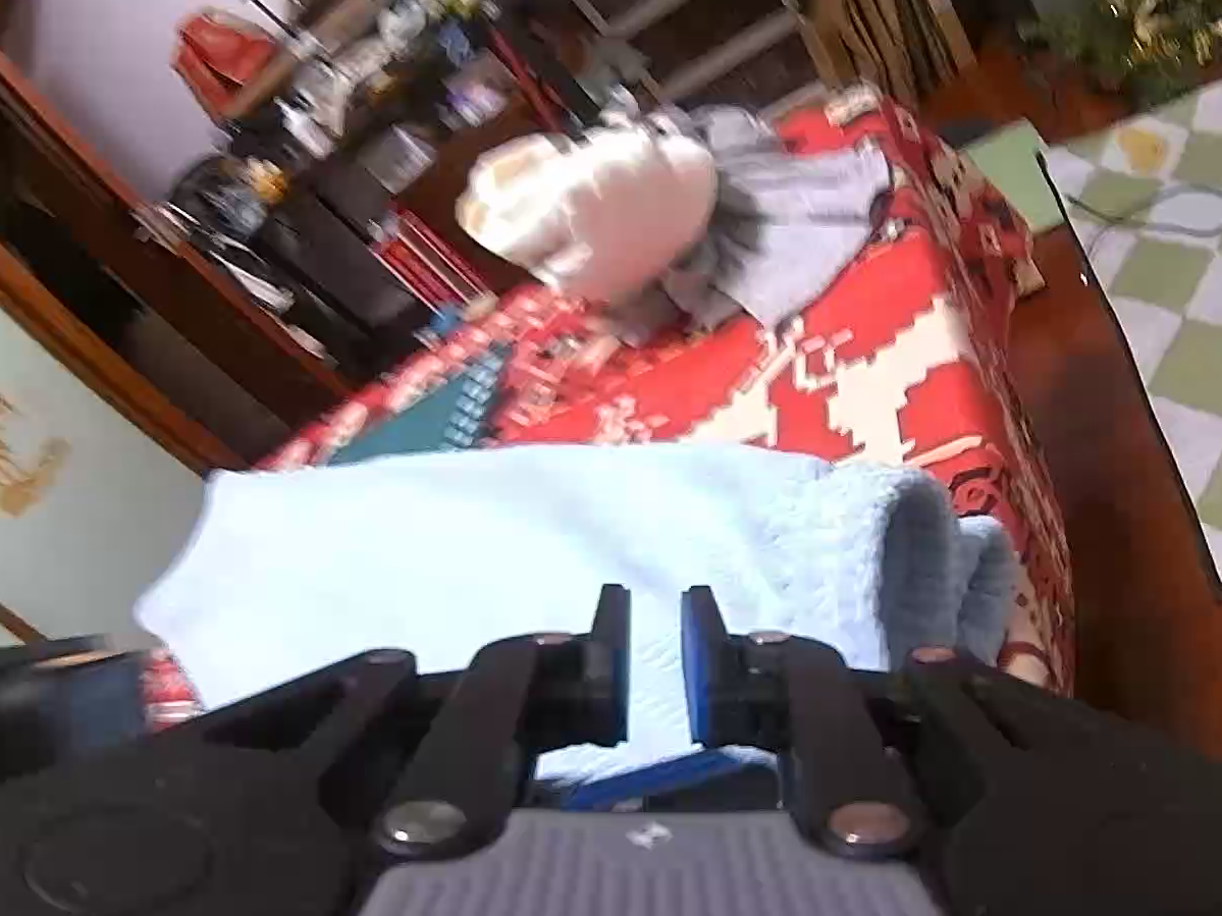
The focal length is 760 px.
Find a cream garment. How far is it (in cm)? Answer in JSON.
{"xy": [592, 214], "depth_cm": 39.1}
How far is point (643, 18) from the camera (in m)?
1.696
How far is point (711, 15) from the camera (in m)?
1.684
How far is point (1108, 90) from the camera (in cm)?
104.8
